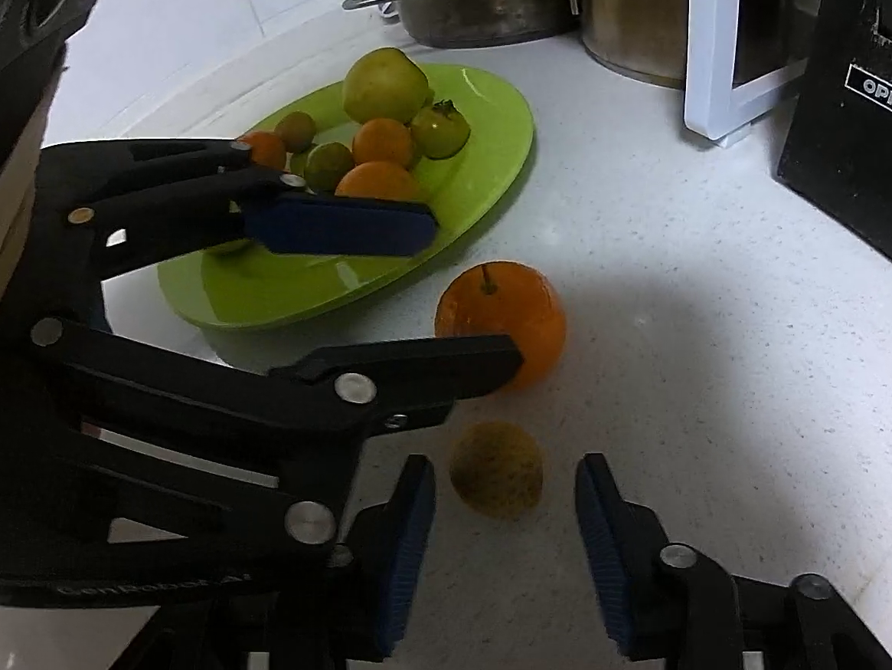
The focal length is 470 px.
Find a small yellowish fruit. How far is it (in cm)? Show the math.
Location: (496, 468)
Opposite edges: (485, 516), (510, 423)
Apparent span = sqrt((510 - 485)^2 + (516 - 423)^2) = 96 px
True span ≈ 2.6 cm
Distance from the camera = focal length * true span / apparent span = 470 * 2.6 / 96 = 12.7 cm
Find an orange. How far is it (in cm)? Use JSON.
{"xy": [529, 303], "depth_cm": 13.5}
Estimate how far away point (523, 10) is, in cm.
29.9
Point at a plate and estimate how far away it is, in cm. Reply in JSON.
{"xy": [491, 135], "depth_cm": 21.7}
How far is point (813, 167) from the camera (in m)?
0.171
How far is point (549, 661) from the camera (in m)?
0.107
